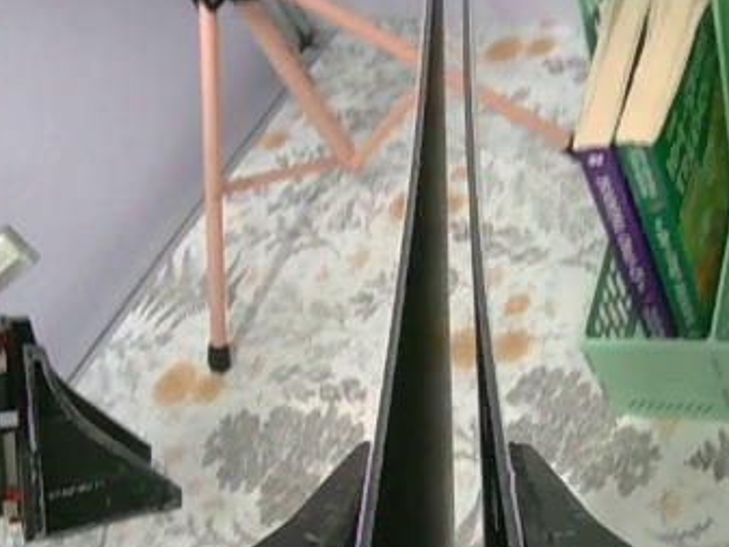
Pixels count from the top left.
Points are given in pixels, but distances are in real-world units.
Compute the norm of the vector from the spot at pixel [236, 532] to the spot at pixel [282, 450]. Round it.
Estimated: 7 cm.
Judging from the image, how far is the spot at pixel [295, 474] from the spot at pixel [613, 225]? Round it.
The distance is about 32 cm.
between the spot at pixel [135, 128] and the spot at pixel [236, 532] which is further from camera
I'd go with the spot at pixel [135, 128].
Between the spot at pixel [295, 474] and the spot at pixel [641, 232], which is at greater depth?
That's the spot at pixel [295, 474].
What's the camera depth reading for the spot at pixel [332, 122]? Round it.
It's 83 cm away.
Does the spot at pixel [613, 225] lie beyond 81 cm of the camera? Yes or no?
No
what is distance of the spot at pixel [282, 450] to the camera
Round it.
That's 75 cm.
